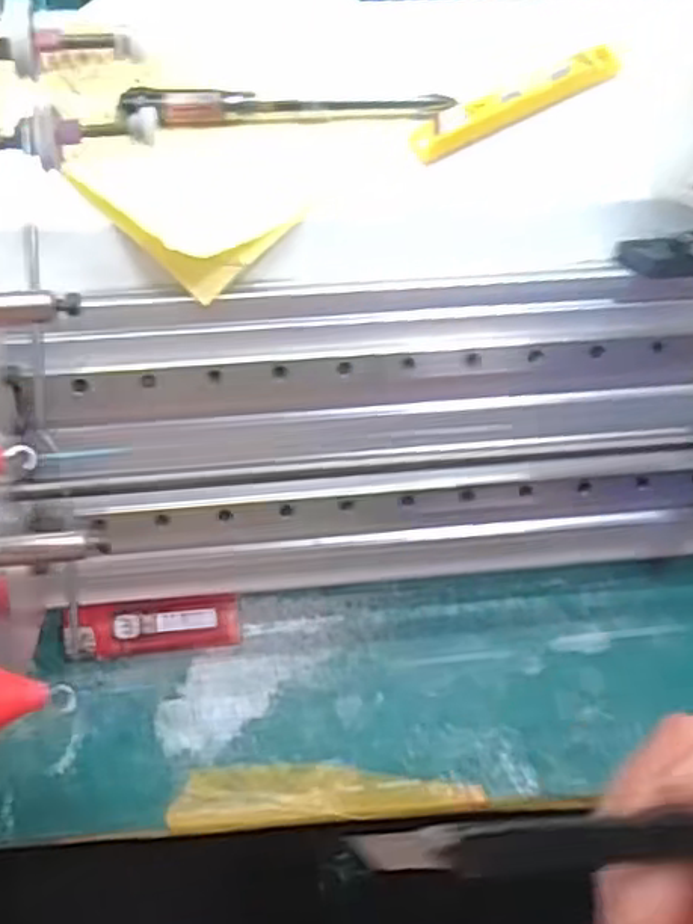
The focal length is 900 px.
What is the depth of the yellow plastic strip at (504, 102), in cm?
37.2
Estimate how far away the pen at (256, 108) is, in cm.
36.4
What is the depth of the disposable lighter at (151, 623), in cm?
40.5
